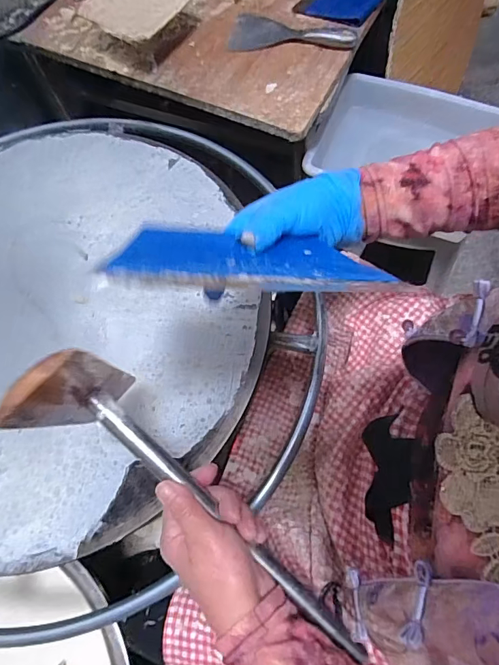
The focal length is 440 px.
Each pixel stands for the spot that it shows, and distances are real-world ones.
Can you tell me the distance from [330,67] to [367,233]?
481 millimetres

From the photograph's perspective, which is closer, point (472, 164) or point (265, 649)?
point (265, 649)

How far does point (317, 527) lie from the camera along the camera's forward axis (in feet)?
1.69

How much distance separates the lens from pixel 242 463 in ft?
2.13

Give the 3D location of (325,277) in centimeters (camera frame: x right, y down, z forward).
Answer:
(4.9, -3.6, 27.6)

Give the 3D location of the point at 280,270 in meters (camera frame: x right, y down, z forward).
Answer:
(0.020, -0.040, 0.276)

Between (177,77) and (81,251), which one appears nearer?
(81,251)

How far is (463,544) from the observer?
25.0 centimetres

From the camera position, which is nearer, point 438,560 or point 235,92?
point 438,560

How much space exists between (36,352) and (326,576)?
16.53 inches

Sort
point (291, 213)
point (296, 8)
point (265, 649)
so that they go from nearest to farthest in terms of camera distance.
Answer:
1. point (265, 649)
2. point (291, 213)
3. point (296, 8)

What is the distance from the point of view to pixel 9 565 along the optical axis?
0.47 m

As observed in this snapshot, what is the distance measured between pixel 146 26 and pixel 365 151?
20.43 inches

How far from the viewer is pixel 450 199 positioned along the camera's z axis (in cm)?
36.8

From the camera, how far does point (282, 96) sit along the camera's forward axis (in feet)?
2.27

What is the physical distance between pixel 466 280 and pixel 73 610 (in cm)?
112.1

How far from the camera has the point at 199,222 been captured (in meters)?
0.60

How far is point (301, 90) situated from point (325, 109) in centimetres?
5.1

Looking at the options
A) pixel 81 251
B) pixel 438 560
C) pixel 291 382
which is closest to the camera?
pixel 438 560

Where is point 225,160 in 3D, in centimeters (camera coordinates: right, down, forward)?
(-3.7, -27.9, 69.5)

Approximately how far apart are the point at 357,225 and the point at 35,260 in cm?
44.4

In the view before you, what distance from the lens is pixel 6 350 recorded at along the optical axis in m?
0.56

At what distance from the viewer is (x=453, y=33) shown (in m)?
1.04
